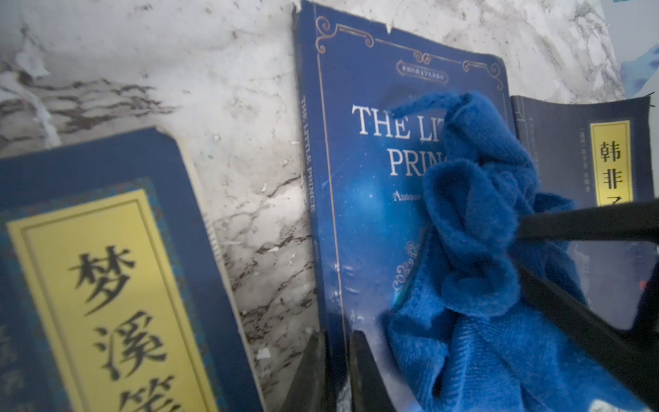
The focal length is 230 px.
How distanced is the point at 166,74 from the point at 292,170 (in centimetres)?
6.0

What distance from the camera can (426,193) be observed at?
0.362 ft

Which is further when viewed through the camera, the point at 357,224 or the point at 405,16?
the point at 405,16

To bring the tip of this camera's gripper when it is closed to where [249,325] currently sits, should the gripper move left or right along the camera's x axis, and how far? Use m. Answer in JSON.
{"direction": "left", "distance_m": 0.033}

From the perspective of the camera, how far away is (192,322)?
0.260 feet

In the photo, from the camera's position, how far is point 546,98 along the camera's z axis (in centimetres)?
23.7

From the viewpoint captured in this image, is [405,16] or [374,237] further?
[405,16]

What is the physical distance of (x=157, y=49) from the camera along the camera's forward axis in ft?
0.297

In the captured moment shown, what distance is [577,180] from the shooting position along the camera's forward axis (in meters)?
0.195

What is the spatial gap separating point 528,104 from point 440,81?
3.96 inches

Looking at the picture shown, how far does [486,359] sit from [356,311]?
0.192 ft

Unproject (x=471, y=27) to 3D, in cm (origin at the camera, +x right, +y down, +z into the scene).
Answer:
(11.7, -14.1, 19.2)

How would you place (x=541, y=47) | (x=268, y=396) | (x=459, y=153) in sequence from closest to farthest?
(x=268, y=396) < (x=459, y=153) < (x=541, y=47)

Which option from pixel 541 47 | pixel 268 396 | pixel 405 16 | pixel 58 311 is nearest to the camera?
pixel 58 311

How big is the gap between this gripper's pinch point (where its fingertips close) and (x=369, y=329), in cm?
1.7

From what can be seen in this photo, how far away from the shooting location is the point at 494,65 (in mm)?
156

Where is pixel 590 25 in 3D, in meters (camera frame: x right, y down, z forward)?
(0.363, -0.241, 0.324)

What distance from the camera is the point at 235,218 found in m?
0.095

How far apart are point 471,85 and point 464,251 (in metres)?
0.106

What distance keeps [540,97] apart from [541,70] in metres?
0.033

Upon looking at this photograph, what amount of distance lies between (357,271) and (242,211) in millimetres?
54

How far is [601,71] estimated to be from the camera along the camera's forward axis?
321 mm

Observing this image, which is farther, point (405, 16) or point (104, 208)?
point (405, 16)

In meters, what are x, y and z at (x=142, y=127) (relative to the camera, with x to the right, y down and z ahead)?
(-0.070, -0.028, 0.085)

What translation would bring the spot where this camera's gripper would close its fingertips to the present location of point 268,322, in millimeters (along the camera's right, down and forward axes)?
(-26, -6, 1)

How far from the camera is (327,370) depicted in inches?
3.42

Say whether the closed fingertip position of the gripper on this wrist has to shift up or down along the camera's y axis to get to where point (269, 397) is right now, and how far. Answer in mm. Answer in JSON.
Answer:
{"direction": "down", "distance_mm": 20}
